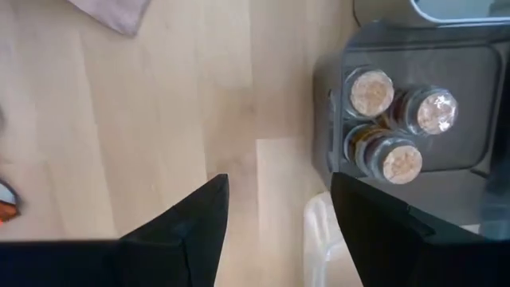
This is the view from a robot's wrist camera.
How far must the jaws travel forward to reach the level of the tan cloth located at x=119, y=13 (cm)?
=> 13.9 cm forward.
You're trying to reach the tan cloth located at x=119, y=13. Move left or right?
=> Looks like left.
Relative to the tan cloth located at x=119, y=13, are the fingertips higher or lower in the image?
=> In the image, the fingertips appear lower than the tan cloth located at x=119, y=13.
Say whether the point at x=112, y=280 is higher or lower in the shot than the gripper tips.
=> The point at x=112, y=280 is lower in the shot.
